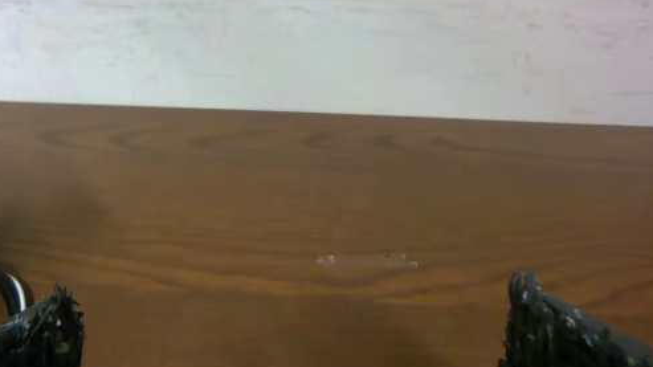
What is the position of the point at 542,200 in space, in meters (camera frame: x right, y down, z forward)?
(0.215, 0.017, 0.452)

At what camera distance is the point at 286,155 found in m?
0.506

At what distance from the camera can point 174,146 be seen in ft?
1.680

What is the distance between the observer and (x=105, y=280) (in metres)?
0.323

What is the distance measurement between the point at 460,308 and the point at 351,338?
8.7 cm

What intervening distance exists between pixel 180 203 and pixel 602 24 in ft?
1.850

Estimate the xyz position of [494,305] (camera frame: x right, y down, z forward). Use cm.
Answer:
(12.3, 9.0, 32.9)

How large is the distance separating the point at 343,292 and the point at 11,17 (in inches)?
22.07

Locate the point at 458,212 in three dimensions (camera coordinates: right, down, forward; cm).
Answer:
(12.6, 2.8, 42.7)

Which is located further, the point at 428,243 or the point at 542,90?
the point at 542,90

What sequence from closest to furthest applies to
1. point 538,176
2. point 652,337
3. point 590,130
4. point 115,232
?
point 652,337, point 115,232, point 538,176, point 590,130

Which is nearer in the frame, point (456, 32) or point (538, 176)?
point (538, 176)

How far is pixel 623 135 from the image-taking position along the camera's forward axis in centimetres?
59.7

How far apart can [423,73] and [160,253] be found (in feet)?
1.377

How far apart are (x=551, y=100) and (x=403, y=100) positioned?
0.206 meters

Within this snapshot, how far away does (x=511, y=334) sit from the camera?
0.333ft

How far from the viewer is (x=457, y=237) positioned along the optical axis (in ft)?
1.291

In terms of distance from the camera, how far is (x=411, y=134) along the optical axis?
570mm

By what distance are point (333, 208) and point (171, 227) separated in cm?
15.3

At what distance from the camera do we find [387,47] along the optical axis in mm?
574

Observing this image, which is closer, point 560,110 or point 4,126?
point 4,126

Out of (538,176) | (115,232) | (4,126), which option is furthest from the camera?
(4,126)

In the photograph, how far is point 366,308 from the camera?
31.9 cm
